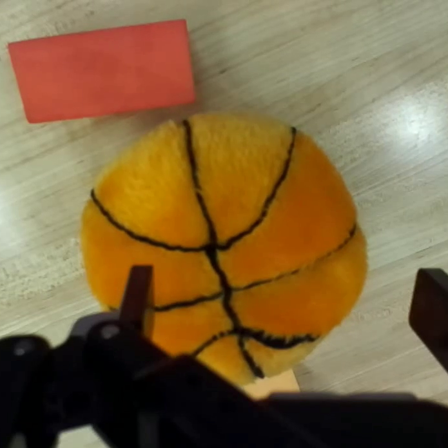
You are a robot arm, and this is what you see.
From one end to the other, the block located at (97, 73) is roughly 3 inches.
